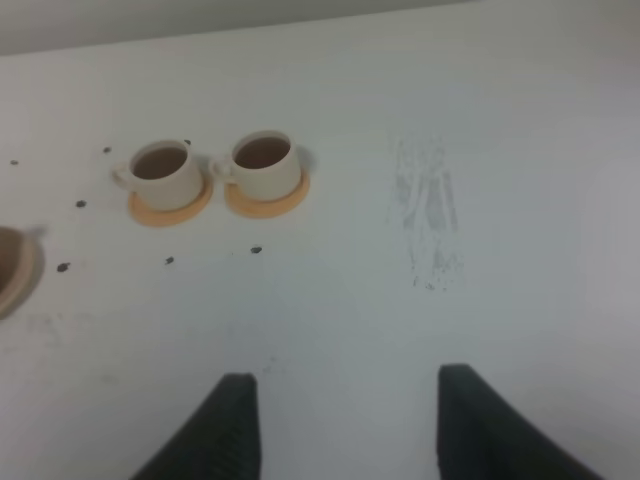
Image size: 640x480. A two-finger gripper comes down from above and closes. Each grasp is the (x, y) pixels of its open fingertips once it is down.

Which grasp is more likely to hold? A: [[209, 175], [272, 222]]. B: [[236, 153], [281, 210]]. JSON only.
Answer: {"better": "B", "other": "slips"}

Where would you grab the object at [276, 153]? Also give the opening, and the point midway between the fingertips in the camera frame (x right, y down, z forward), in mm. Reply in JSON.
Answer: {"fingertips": [[227, 199], [306, 153]], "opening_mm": 82, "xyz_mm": [-42, -58, 511]}

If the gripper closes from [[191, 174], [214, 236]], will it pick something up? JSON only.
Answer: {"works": false, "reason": "finger_hits_object"}

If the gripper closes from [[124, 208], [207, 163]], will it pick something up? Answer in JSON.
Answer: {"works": true}

